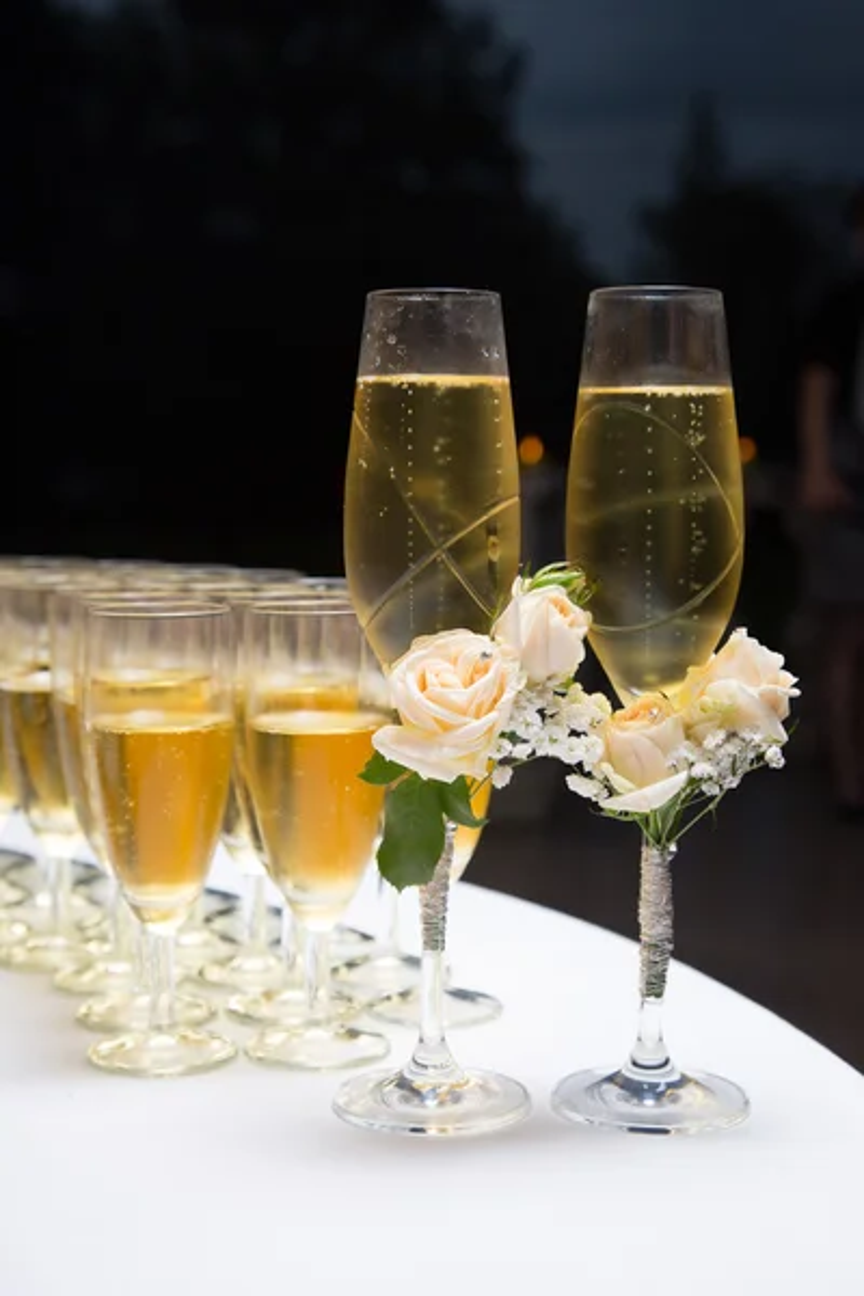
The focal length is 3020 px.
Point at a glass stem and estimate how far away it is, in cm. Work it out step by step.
Pixel: (435, 975)
Endpoints: (430, 1078), (448, 821)
Span in pixels = sqrt((448 - 430)^2 + (1078 - 821)^2) = 258 px
True span ≈ 7.4 cm
Distance from the camera = focal length * true span / span in pixels = 3020 * 7.4 / 258 = 86.6 cm
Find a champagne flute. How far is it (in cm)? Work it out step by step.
Pixel: (657, 605)
Endpoints: (651, 1130), (657, 288)
Span in pixels = sqrt((657 - 651)^2 + (1130 - 288)^2) = 842 px
True span ≈ 24.2 cm
Distance from the camera = focal length * true span / span in pixels = 3020 * 24.2 / 842 = 86.8 cm
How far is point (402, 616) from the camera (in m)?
0.880
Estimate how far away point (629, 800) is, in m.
0.816
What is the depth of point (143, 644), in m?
0.903
